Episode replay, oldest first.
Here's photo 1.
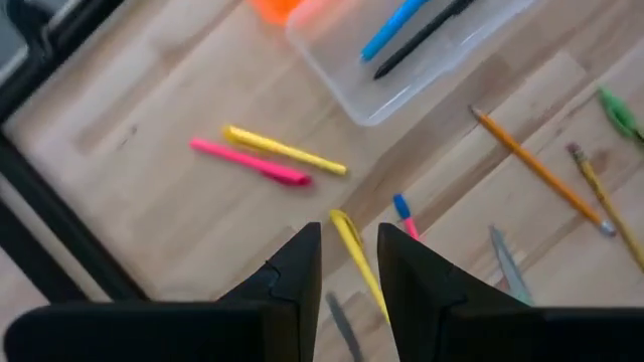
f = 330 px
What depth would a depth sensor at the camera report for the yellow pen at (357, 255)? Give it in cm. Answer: Approx. 33.6 cm.
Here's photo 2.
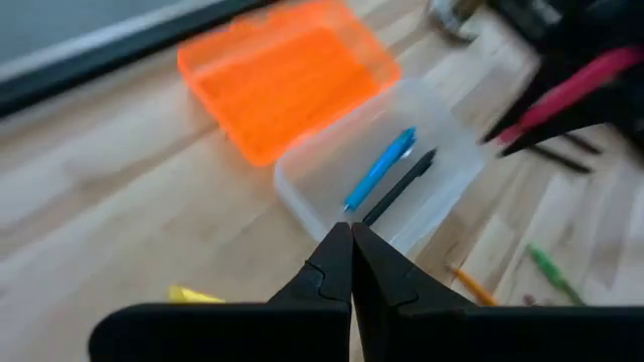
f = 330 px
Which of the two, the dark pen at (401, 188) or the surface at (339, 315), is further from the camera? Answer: The dark pen at (401, 188).
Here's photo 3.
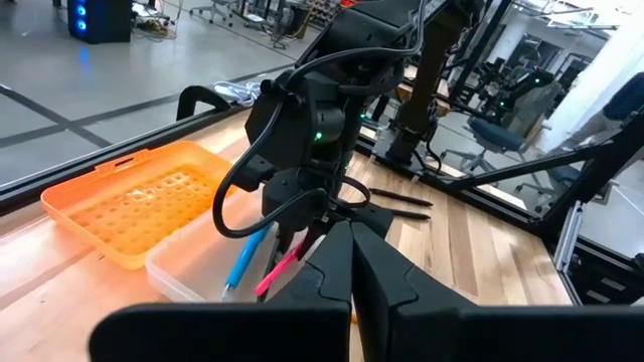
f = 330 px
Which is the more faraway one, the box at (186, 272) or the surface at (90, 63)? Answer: The surface at (90, 63).
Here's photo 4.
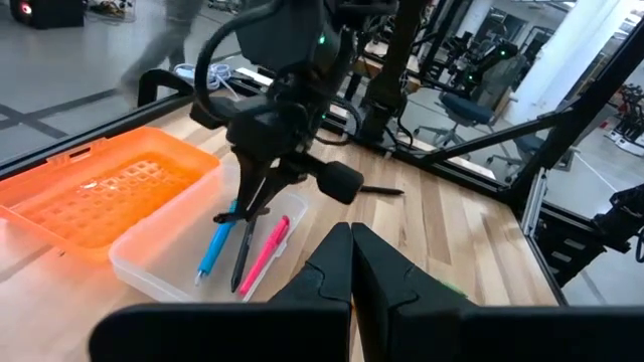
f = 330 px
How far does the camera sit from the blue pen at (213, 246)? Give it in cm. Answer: Approx. 35.8 cm.
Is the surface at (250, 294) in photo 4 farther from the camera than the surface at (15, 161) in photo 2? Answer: Yes.
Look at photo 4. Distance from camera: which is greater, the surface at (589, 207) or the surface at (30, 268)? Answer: The surface at (589, 207).
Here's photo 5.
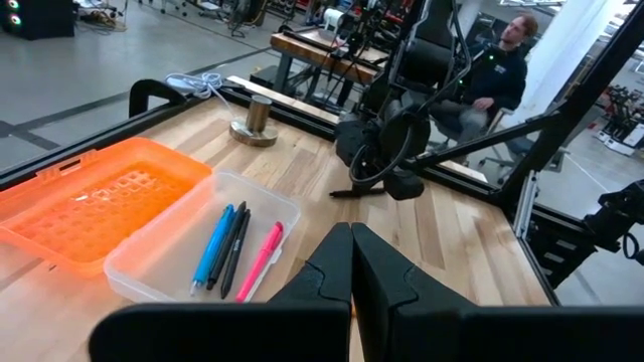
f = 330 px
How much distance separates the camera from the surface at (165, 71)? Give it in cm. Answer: Approx. 309.9 cm.
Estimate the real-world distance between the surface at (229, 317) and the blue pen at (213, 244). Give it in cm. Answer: Approx. 36.0 cm.
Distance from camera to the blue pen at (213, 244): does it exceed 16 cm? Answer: Yes.
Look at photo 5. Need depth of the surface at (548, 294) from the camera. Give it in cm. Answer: Approx. 53.1 cm.
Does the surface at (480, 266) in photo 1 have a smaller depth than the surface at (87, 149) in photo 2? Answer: No.
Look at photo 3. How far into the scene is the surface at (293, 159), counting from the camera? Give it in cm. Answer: Approx. 25.8 cm.
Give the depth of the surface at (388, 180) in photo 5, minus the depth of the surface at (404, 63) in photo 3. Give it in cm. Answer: 21.3 cm.
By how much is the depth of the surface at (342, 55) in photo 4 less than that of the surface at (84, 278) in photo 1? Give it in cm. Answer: 5.4 cm.
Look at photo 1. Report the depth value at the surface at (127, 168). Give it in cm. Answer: Approx. 35.7 cm.
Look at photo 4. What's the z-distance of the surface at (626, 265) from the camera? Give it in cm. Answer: Approx. 274.4 cm.
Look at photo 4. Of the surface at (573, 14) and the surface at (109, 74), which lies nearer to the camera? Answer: The surface at (109, 74).
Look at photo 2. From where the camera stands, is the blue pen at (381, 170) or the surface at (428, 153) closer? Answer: The blue pen at (381, 170).
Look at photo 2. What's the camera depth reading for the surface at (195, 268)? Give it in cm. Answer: Approx. 25.5 cm.
